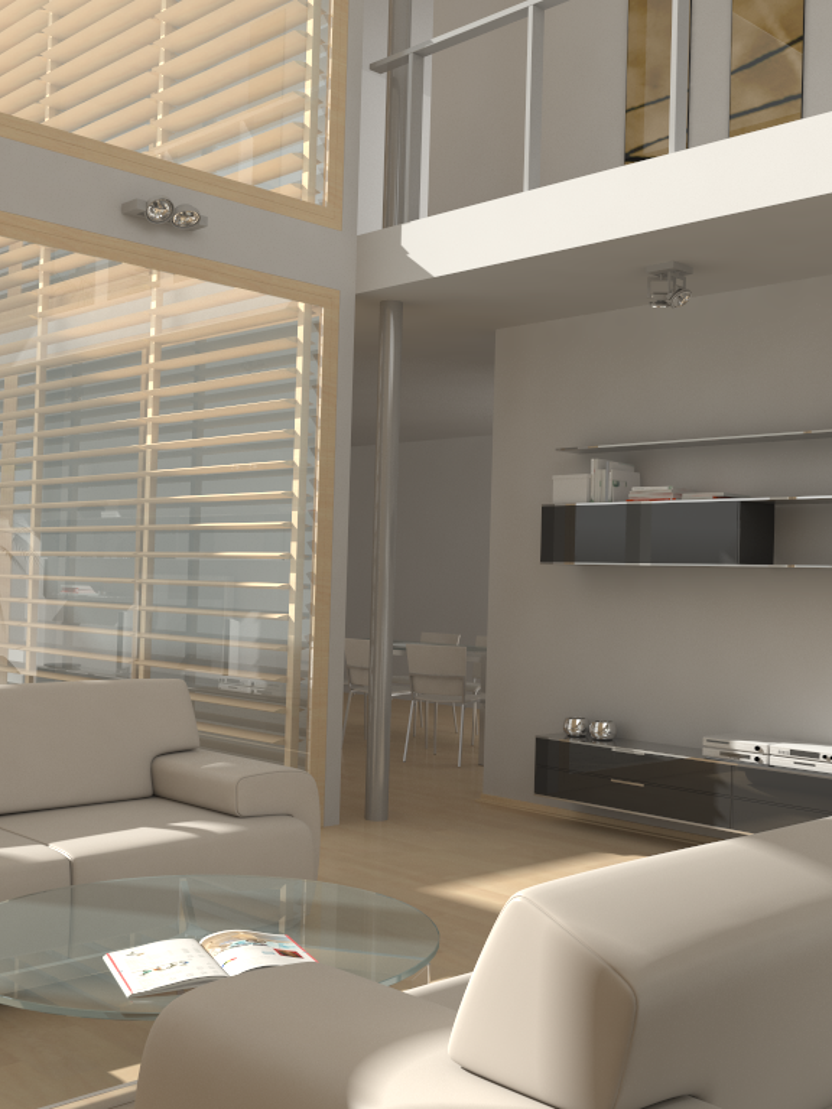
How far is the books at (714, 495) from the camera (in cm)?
608.2
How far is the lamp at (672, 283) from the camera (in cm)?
580.0
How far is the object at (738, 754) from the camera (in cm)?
591.9
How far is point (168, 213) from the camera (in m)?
5.601
